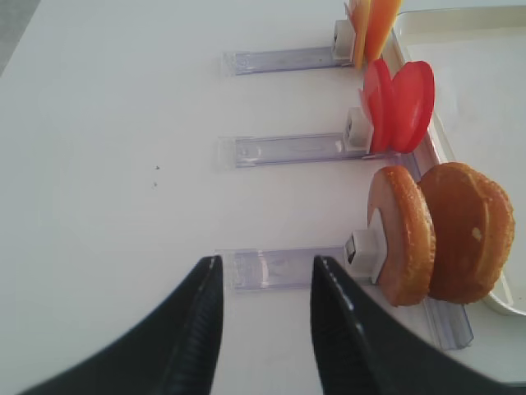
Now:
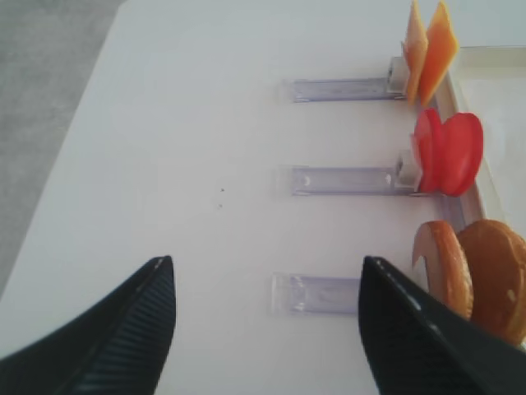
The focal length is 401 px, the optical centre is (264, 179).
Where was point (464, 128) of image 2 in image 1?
[414, 76]
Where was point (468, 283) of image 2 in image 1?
[429, 223]
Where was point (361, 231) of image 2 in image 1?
[312, 199]
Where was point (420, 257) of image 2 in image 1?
[375, 210]
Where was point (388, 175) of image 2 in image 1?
[338, 141]
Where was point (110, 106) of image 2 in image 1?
[29, 88]
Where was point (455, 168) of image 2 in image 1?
[407, 117]
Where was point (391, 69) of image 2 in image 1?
[336, 34]
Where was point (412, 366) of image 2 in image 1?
on the gripper
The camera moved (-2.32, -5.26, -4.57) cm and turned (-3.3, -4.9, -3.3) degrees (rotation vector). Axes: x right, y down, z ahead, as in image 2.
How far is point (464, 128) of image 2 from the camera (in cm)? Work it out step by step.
Match in image 1: (414, 76)
Lens distortion: small
With the camera's turn undone = (414, 76) rotated by (3.3, 4.9, 3.3) degrees = (464, 57)
Shift in y = 57 - 128 = -71 px
Pixels from centre = 57 - 179 = -122 px
Depth = (focal length * move down - pixels from centre * move ahead) / shift = (401 * (-5.26) - (-122) * (-4.57)) / (-71) = (-2109.26 - 557.54) / (-71) = -2666.8 / (-71) = 37.6 cm
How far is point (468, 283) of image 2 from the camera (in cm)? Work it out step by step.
Match in image 1: (429, 223)
Lens distortion: small
With the camera's turn undone = (429, 223) rotated by (3.3, 4.9, 3.3) degrees = (467, 212)
Shift in y = 212 - 283 = -71 px
Pixels from centre = 212 - 179 = 33 px
Depth = (focal length * move down - pixels from centre * move ahead) / shift = (401 * (-5.26) - 33 * (-4.57)) / (-71) = (-2109.26 - (-150.81)) / (-71) = -1958.45 / (-71) = 27.6 cm
